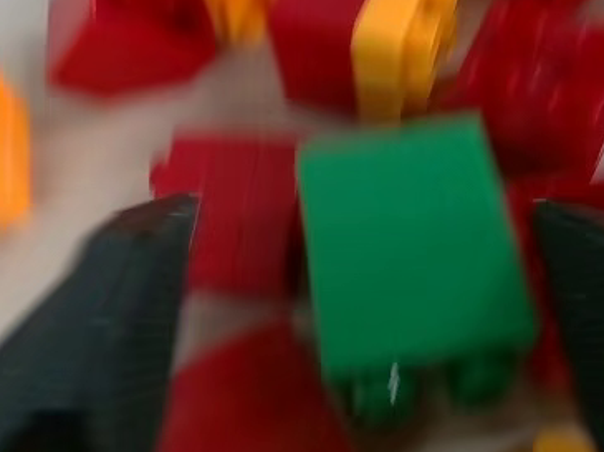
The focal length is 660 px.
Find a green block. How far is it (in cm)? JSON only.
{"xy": [417, 283], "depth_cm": 9.9}
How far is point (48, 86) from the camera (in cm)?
17.0
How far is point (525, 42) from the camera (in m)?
0.133
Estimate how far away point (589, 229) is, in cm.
8.6
